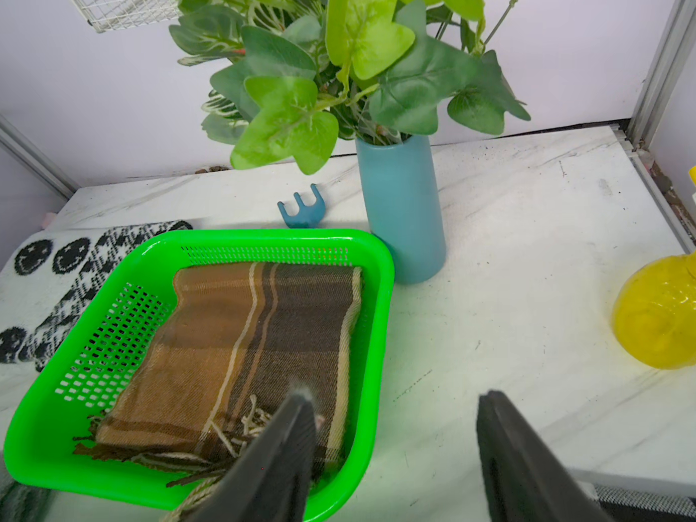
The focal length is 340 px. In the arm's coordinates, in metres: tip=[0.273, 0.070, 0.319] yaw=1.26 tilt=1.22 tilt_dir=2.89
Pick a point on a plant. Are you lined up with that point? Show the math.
Plant: pixel (383, 35)
Going straight down, the gripper lands at: (451, 515)
Error right in the image ≈ -0.001 m
Error up in the image ≈ 0.169 m
Image right, in the arm's axes = (cos(yaw), sin(yaw)) = (cos(1.26), sin(1.26)) = (0.306, 0.952)
Image up, in the arm's axes = (-sin(yaw), cos(yaw)) = (-0.952, 0.306)
Move = error right × image right + error up × image up = -0.001 × (0.306, 0.952) + 0.169 × (-0.952, 0.306) = (-0.161, 0.051) m
Goal = tip + move = (0.273, 0.070) + (-0.161, 0.051) = (0.112, 0.121) m
Distance to move = √((-0.161)² + 0.051²) = 0.169 m
Lined up (within 0.02 m)? 0.169 ≥ 0.02, so no
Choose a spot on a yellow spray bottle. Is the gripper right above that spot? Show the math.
Yellow spray bottle: pixel (672, 314)
Going straight down, the gripper lands at: (451, 515)
Error right in the image ≈ 0.223 m
Error up in the image ≈ 0.127 m
Image right, in the arm's axes = (cos(yaw), sin(yaw)) = (cos(1.26), sin(1.26)) = (0.306, 0.952)
Image up, in the arm's axes = (-sin(yaw), cos(yaw)) = (-0.952, 0.306)
Move = error right × image right + error up × image up = 0.223 × (0.306, 0.952) + 0.127 × (-0.952, 0.306) = (-0.053, 0.251) m
Goal = tip + move = (0.273, 0.070) + (-0.053, 0.251) = (0.220, 0.321) m
Distance to move = √((-0.053)² + 0.251²) = 0.257 m
Lined up (within 0.02 m)? 0.257 ≥ 0.02, so no
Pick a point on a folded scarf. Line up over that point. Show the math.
Folded scarf: pixel (249, 342)
Going straight down, the gripper lands at: (451, 515)
Error right in the image ≈ -0.219 m
Error up in the image ≈ 0.147 m
Image right, in the arm's axes = (cos(yaw), sin(yaw)) = (cos(1.26), sin(1.26)) = (0.306, 0.952)
Image up, in the arm's axes = (-sin(yaw), cos(yaw)) = (-0.952, 0.306)
Move = error right × image right + error up × image up = -0.219 × (0.306, 0.952) + 0.147 × (-0.952, 0.306) = (-0.207, -0.164) m
Goal = tip + move = (0.273, 0.070) + (-0.207, -0.164) = (0.066, -0.094) m
Distance to move = √((-0.207)² + (-0.164)²) = 0.264 m
Lined up already (within 0.02 m)? 0.264 ≥ 0.02, so no
